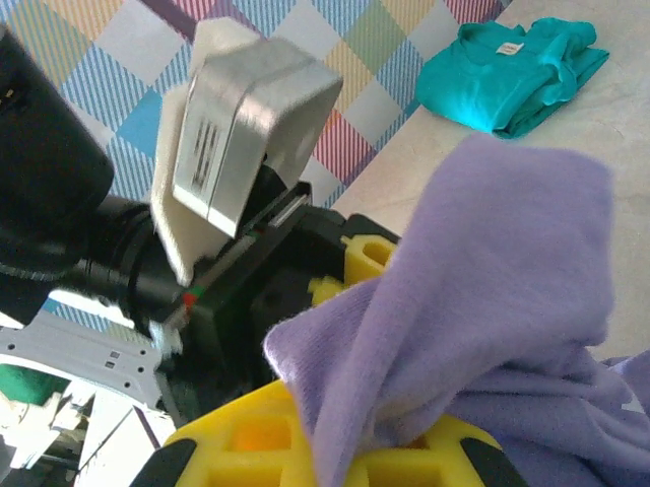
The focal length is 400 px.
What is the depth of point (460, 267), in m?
0.073
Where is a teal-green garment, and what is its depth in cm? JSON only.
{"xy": [489, 90], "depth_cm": 47.5}
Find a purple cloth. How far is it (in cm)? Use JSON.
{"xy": [483, 311], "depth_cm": 7.1}
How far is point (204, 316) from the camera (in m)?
0.117
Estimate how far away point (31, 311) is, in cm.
19.3
